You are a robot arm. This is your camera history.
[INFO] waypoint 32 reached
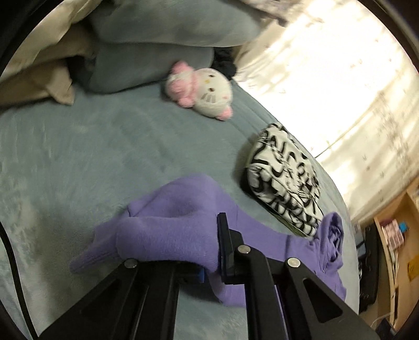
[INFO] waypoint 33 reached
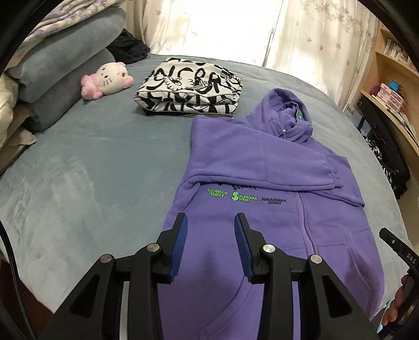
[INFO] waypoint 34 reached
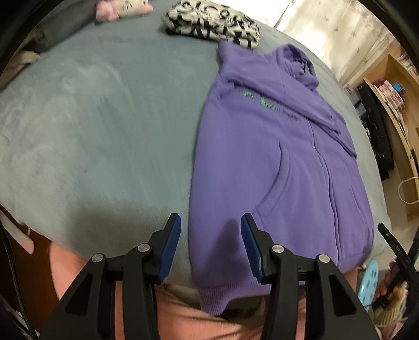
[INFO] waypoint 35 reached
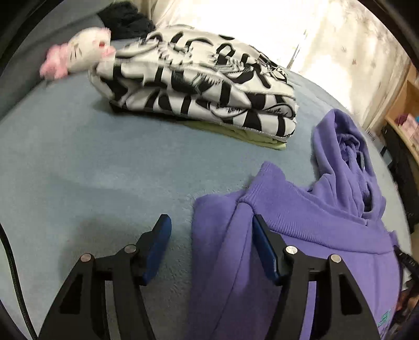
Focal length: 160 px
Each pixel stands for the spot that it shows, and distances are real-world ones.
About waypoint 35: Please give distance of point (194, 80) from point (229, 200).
The 3D distance between point (194, 80) and point (229, 200) comes to 136mm.

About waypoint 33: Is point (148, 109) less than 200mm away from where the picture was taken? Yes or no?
No.

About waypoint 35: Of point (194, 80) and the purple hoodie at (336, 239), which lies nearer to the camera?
Of the purple hoodie at (336, 239) and point (194, 80), the one nearer the lens is the purple hoodie at (336, 239).

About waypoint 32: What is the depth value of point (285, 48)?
Point (285, 48) has a depth from the camera of 754mm.

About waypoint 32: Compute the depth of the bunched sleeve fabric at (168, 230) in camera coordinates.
The image puts the bunched sleeve fabric at (168, 230) at a depth of 86mm.

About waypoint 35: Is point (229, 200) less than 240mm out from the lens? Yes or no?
Yes.

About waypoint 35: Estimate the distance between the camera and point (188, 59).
Point (188, 59) sits 165mm from the camera.

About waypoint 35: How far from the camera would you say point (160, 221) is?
Point (160, 221) lies at roughly 101mm from the camera.

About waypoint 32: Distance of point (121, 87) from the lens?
Along the camera's viewing axis, point (121, 87) is 304mm out.

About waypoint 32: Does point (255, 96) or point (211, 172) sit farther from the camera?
Seen from the camera, of point (255, 96) and point (211, 172) the further one is point (255, 96).

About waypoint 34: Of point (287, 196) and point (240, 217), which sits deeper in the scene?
Between point (240, 217) and point (287, 196), the one that lies farther from the camera is point (287, 196).

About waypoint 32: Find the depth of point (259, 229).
From the lens, point (259, 229) is about 304mm away.

